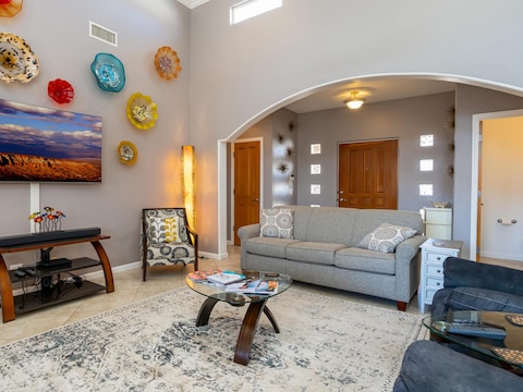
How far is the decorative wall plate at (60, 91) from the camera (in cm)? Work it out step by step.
Edge pixels: (46, 91), (74, 91)
Physical size ≈ 31.7 cm
Size in the image = 74 − 46 = 28 px
Focal length ≈ 320 px
Depth = focal length × physical size / size in the image = 320 × 31.7 / 28 = 362.3 cm
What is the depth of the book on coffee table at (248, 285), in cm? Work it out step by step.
Edge pixels: (225, 285), (277, 287)
Physical size ≈ 38.9 cm
Size in the image = √((277 − 225)² + (287 − 285)²) = 52 px
Depth = focal length × physical size / size in the image = 320 × 38.9 / 52 = 239.4 cm
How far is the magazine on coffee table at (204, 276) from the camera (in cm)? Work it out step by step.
Edge pixels: (188, 274), (220, 272)
Physical size ≈ 27.0 cm
Size in the image = √((220 − 188)² + (274 − 272)²) = 32 px
Depth = focal length × physical size / size in the image = 320 × 27.0 / 32 = 270.0 cm
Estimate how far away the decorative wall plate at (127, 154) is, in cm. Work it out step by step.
Edge pixels: (127, 140), (127, 165)
Physical size ≈ 34.3 cm
Size in the image = 165 − 140 = 25 px
Depth = focal length × physical size / size in the image = 320 × 34.3 / 25 = 439.0 cm
